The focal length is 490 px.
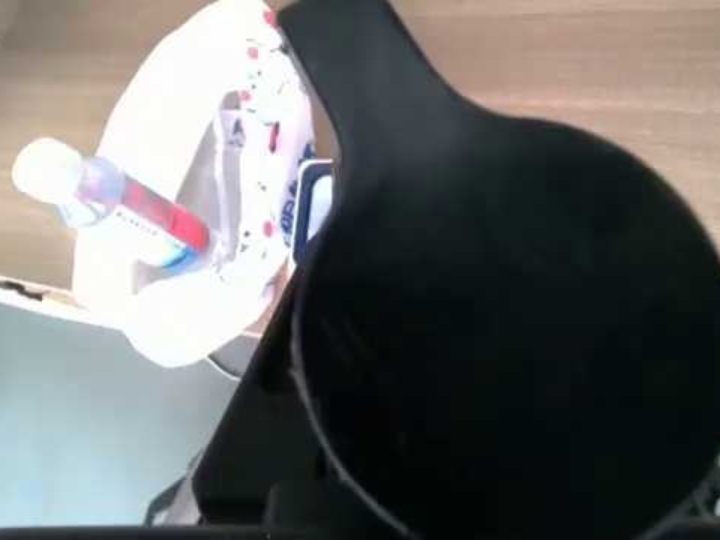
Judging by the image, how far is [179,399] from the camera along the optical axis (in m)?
1.283

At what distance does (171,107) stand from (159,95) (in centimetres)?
1.6

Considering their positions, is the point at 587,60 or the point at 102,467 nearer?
the point at 587,60

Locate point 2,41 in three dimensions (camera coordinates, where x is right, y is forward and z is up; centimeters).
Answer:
(-53.6, 74.3, 34.3)

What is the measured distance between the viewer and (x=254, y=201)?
1.380 ft

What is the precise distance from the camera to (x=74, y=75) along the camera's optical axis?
2.223 feet

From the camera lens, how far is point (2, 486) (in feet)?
4.293

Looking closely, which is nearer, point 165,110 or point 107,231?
point 107,231

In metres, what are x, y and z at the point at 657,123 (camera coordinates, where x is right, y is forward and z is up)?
(0.265, 0.422, 0.130)

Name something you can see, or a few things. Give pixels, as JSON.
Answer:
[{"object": "bag", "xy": [230, 192]}]

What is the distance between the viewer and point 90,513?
1.214m

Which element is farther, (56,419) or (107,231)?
(56,419)

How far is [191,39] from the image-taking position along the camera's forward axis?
20.05 inches

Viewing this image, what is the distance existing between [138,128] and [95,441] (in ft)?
3.586

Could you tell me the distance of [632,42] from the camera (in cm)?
45.8

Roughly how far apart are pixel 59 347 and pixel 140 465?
0.482 m

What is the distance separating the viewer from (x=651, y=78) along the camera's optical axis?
0.439 metres

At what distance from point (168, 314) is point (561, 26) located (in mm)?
468
